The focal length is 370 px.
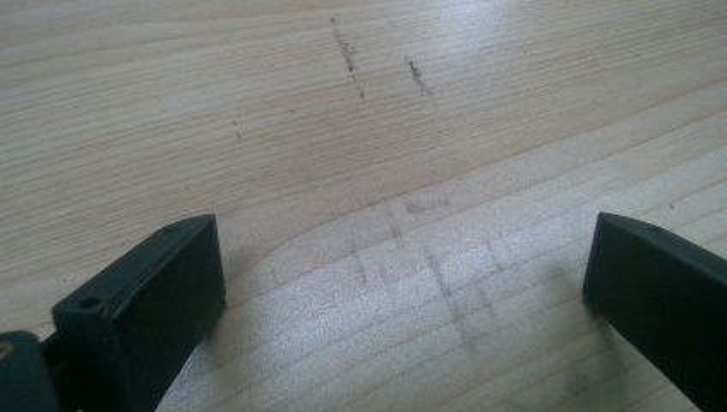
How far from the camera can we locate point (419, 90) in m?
0.128

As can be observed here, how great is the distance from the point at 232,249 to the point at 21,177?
7.3 centimetres

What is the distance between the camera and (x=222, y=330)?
0.307ft

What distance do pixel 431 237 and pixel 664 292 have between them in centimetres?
5.2

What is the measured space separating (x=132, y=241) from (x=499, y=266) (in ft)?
0.335

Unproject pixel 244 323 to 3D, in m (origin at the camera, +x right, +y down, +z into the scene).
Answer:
(-0.031, 0.030, 0.094)

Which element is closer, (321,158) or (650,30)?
(321,158)

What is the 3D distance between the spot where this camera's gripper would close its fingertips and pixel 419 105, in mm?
43

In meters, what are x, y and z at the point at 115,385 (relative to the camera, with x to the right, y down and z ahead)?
(-0.037, 0.027, 0.055)

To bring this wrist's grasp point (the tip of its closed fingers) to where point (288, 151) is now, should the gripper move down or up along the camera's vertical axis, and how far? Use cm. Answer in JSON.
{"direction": "up", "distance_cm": 2.4}

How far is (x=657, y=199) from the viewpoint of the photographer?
4.28 inches

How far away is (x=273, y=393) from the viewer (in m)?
0.087

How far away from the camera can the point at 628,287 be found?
73 mm

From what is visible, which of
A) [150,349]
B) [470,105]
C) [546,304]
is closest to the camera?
[150,349]

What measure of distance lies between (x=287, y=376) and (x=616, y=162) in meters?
0.114

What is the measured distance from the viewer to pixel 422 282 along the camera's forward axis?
0.099m

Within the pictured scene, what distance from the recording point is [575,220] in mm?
106

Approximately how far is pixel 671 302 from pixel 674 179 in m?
0.068

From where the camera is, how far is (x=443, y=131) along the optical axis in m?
0.120

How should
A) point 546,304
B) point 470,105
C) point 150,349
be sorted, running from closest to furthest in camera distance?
point 150,349, point 546,304, point 470,105

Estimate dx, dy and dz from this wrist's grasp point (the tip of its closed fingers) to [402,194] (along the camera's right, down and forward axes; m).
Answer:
(0.001, -0.011, -0.003)

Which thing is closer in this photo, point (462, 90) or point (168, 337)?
point (168, 337)

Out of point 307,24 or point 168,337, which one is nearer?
point 168,337

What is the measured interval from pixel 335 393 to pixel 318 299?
0.074ft

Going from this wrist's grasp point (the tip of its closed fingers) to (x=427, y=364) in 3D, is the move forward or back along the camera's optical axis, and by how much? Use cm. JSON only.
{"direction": "back", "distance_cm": 2.4}

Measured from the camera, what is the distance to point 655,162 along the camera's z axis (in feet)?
0.375

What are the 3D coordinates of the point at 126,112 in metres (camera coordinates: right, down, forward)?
(-0.080, -0.031, 0.125)
